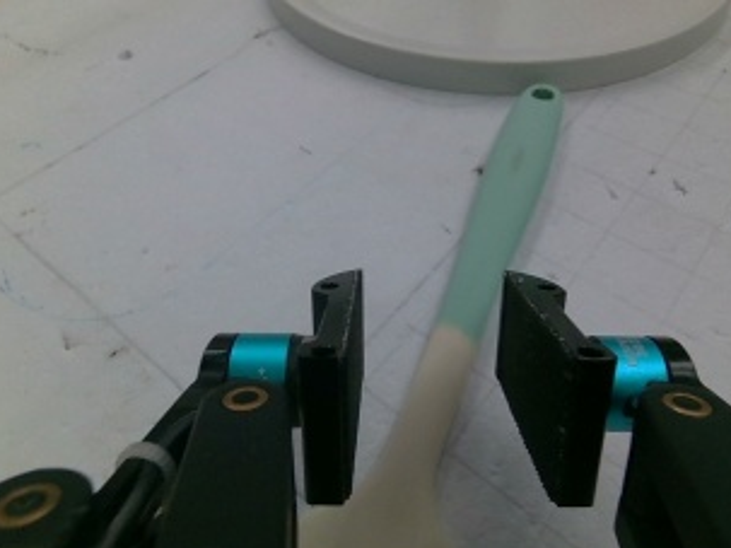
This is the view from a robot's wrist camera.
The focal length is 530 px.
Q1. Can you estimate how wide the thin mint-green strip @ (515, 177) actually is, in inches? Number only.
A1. 0.6

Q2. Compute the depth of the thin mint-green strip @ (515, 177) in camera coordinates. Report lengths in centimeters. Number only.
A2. 15.1

